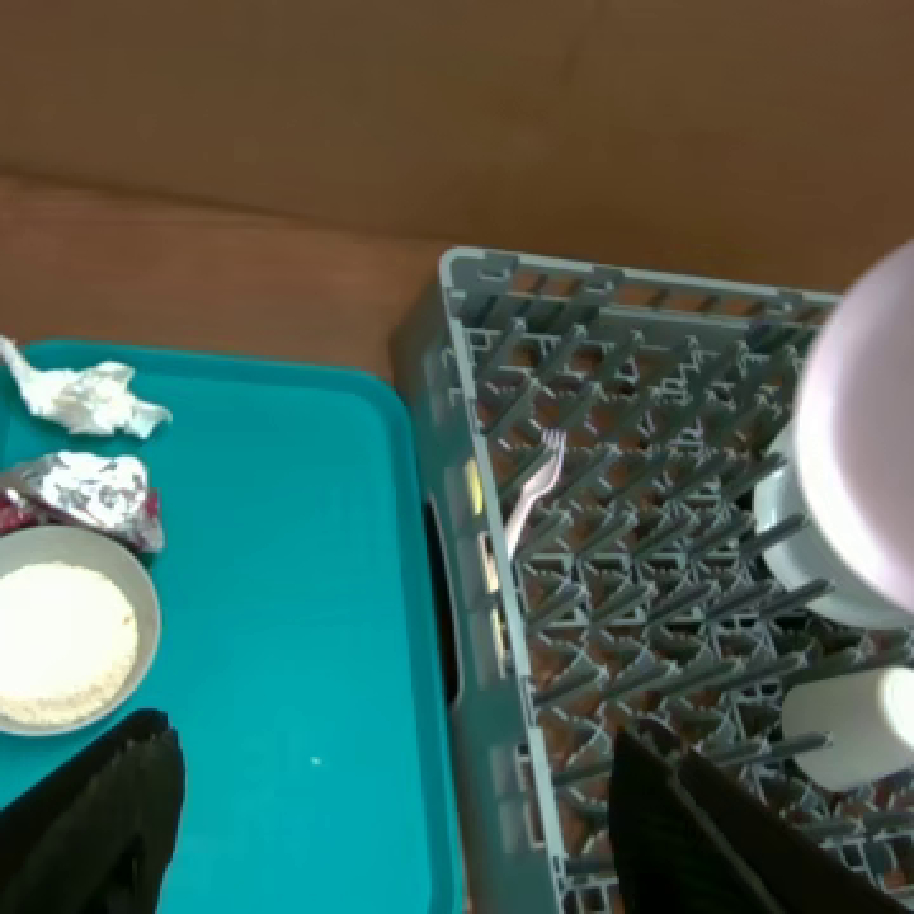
Relative to the hand, does the bowl @ (77, 547) fall on the left or right? Tell me briefly.
=> To grasp the bowl @ (77, 547), the jaws have to slide left.
Approach-axis distance from fingertips to the bowl @ (77, 547), please. Roughly is fine. Tell me briefly.
=> The axial distance from the jaws to the bowl @ (77, 547) is 35 cm.
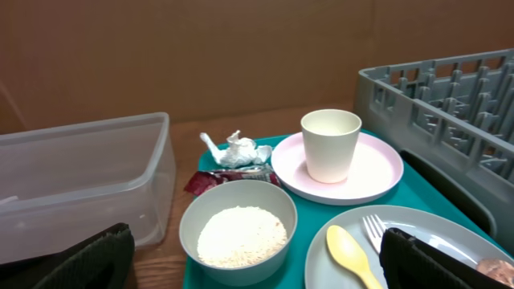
Relative to the hand, does the cup fall on the left or right? Tell me briefly.
=> To grasp the cup, the jaws have to slide right.
Approach-axis distance from fingertips to the cup, please. Roughly is fine. Tell me briefly.
=> The axial distance from the jaws to the cup is 27 cm.
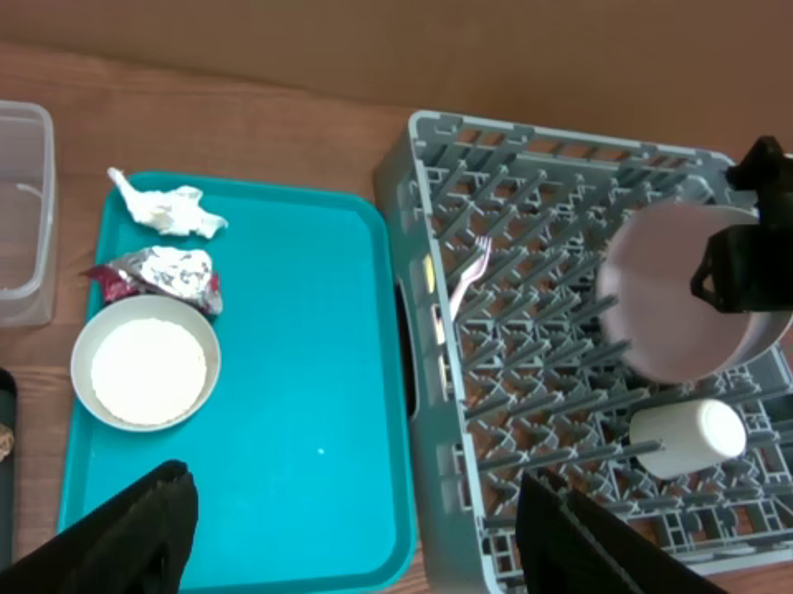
Relative to the hand, does the bowl @ (146, 306) fall on the left or right? Tell me briefly.
=> To grasp the bowl @ (146, 306), the jaws have to slide left.
Approach-axis distance from fingertips to the bowl @ (146, 306), please. Roughly is fine. Tell me briefly.
=> The axial distance from the jaws to the bowl @ (146, 306) is 36 cm.
